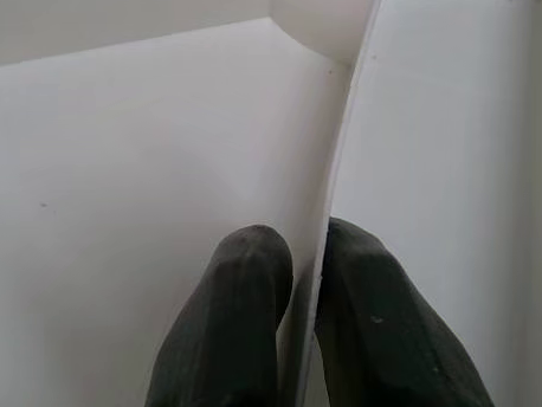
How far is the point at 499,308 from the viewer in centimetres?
11.2

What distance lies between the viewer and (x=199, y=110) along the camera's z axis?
150 mm

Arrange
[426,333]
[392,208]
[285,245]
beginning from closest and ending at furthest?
1. [426,333]
2. [285,245]
3. [392,208]

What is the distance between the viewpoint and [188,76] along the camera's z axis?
15.8 cm

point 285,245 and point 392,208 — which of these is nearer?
point 285,245

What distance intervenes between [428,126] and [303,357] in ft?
0.30

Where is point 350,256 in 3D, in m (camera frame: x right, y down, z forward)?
(0.013, 0.008, 0.076)

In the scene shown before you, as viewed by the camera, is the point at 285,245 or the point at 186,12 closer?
the point at 285,245

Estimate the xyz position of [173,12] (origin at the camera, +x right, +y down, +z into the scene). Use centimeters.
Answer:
(-3.3, -6.4, 16.2)

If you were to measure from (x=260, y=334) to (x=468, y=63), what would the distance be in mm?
129

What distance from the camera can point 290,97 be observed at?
149 millimetres

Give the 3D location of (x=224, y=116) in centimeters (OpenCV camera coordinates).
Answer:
(-1.4, -2.7, 14.7)

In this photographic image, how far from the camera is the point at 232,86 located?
154 millimetres

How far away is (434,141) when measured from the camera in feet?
0.46

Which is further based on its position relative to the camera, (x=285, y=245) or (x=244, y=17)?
(x=244, y=17)

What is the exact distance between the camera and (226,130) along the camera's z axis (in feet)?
0.47

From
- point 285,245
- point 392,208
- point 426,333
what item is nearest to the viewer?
point 426,333

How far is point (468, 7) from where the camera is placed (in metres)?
0.17

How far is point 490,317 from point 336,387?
2.25 inches

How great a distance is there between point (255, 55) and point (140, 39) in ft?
0.14

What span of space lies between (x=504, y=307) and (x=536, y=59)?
0.290 ft

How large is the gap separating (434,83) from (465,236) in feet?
0.18

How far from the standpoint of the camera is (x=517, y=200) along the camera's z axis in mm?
128
